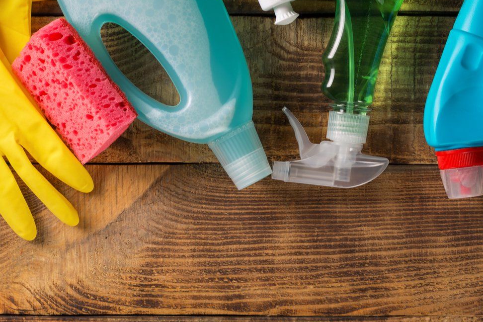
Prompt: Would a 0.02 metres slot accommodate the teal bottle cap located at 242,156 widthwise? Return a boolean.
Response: False

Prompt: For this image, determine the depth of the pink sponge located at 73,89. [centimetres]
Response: Maybe 43.9 centimetres.

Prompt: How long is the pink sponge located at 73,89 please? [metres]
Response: I make the pink sponge located at 73,89 about 0.091 metres.

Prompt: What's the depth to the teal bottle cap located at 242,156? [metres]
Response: 0.448 metres, roughly.

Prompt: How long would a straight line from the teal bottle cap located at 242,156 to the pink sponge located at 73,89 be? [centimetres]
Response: It comes to 12.3 centimetres.

